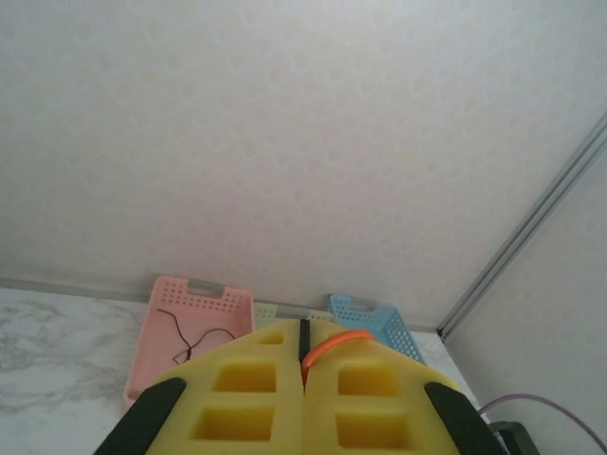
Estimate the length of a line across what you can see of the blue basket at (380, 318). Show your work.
Real size ~ 23.1 cm
Edge pixels: (329, 298), (412, 336)
Apparent size = sqrt((412 - 329)**2 + (336 - 298)**2) = 91 px
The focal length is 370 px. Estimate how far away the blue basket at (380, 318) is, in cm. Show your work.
Depth = focal length * real size / apparent size = 370 * 23.1 / 91 = 93.9 cm
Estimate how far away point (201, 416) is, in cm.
5.7
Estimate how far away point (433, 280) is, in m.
1.032
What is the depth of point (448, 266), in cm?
101.1
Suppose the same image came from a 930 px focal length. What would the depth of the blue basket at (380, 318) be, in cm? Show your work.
Depth = focal length * real size / apparent size = 930 * 23.1 / 91 = 236.1 cm
